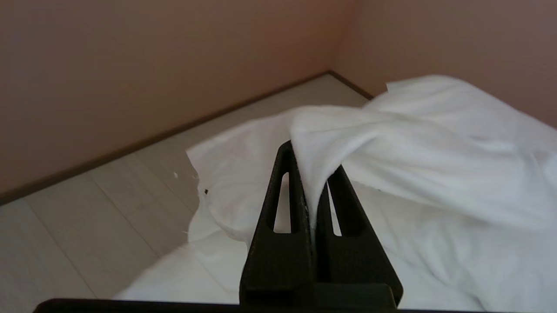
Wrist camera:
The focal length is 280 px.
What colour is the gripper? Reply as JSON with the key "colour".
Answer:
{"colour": "black"}
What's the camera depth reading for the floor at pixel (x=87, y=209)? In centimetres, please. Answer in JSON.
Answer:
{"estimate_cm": 99.4}
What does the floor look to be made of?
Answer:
Wood or wood-look planks
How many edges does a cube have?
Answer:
12 edges
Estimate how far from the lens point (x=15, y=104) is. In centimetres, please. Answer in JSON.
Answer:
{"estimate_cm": 77.3}
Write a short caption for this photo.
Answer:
Gripper holding up crumpled fabric
